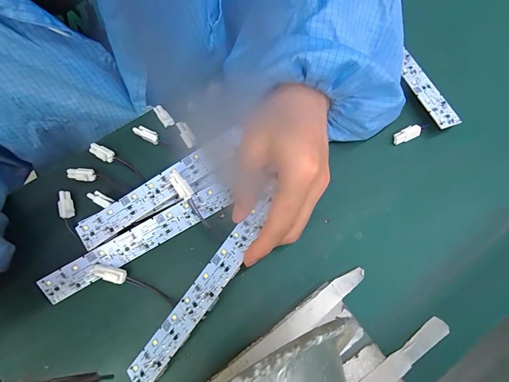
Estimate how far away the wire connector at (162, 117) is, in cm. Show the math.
Edge pixels: (156, 105), (171, 126)
Actual size ≈ 2.6 cm
Size in pixels = √((171 - 156)² + (126 - 105)²) = 26 px
Focal length ≈ 290 px
Depth = focal length × actual size / size in pixels = 290 × 2.6 / 26 = 29.0 cm
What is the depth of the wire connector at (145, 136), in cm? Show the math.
Edge pixels: (133, 127), (159, 141)
Actual size ≈ 2.9 cm
Size in pixels = √((159 - 133)² + (141 - 127)²) = 30 px
Depth = focal length × actual size / size in pixels = 290 × 2.9 / 30 = 28.0 cm
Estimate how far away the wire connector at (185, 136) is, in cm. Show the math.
Edge pixels: (179, 121), (194, 146)
Actual size ≈ 2.7 cm
Size in pixels = √((194 - 179)² + (146 - 121)²) = 29 px
Depth = focal length × actual size / size in pixels = 290 × 2.7 / 29 = 27.0 cm
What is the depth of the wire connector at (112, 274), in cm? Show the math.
Edge pixels: (92, 269), (126, 278)
Actual size ≈ 2.9 cm
Size in pixels = √((126 - 92)² + (278 - 269)²) = 35 px
Depth = focal length × actual size / size in pixels = 290 × 2.9 / 35 = 24.0 cm
